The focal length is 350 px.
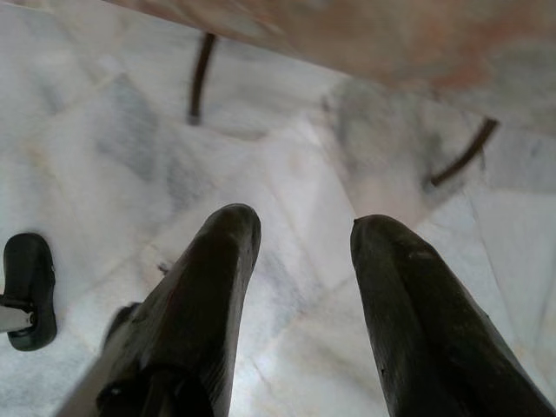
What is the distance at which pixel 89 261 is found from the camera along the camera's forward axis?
0.624 meters

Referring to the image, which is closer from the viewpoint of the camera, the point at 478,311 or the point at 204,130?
the point at 478,311

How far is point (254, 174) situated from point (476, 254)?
481 millimetres

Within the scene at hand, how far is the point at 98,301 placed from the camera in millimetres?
624

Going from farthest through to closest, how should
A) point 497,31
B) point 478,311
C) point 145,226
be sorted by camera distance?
point 145,226
point 497,31
point 478,311

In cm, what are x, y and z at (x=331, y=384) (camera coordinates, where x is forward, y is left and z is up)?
(66.5, -10.5, -35.1)

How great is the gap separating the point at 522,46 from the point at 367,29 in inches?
5.31

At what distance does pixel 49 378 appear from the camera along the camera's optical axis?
24.15 inches

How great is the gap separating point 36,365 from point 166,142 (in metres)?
0.452

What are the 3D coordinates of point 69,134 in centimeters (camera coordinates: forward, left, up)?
(62.4, 36.8, 11.7)

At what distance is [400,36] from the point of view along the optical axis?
33.2 cm

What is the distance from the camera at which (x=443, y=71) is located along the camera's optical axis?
37.4 cm

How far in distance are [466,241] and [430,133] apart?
23.0 centimetres

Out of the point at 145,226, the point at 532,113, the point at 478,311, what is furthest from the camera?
the point at 145,226

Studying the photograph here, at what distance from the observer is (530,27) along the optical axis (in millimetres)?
285

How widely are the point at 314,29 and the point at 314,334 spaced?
530 mm

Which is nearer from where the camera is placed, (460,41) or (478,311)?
(478,311)

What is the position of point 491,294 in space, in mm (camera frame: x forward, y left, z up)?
(720, -445, -194)

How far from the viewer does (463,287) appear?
0.065 m

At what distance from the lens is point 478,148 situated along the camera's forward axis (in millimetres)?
586

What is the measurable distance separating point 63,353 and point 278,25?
2.101 ft

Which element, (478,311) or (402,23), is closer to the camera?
(478,311)

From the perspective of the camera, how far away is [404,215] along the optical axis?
68.9 cm
